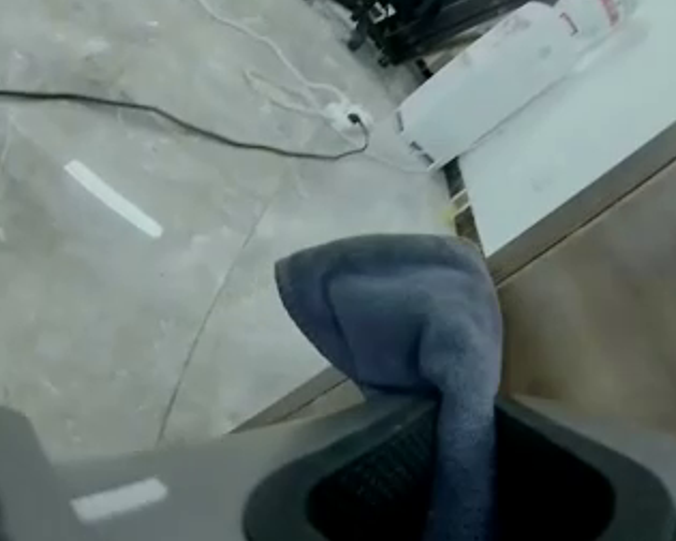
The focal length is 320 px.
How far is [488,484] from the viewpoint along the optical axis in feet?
0.280

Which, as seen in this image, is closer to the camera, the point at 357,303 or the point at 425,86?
the point at 357,303

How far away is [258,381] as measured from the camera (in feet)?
1.368

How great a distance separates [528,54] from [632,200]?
1.325m

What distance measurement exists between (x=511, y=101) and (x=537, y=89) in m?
0.127

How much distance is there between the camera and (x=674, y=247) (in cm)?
6.4

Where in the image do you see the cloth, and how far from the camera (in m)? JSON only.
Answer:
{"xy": [421, 338], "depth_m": 0.106}

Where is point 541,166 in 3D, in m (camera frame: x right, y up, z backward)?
(0.654, 0.349, -0.879)

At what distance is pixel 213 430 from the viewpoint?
35.4cm

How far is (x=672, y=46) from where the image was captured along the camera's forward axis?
1.774 feet

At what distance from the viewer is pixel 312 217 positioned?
25.43 inches

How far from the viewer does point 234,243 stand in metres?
0.503

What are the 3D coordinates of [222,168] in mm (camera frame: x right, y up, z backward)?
(-201, 164, -556)

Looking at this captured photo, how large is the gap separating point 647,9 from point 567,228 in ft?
5.822

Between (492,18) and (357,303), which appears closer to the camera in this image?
(357,303)

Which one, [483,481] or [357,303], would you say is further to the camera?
[357,303]

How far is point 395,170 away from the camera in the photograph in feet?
3.422

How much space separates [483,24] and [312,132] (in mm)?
1820
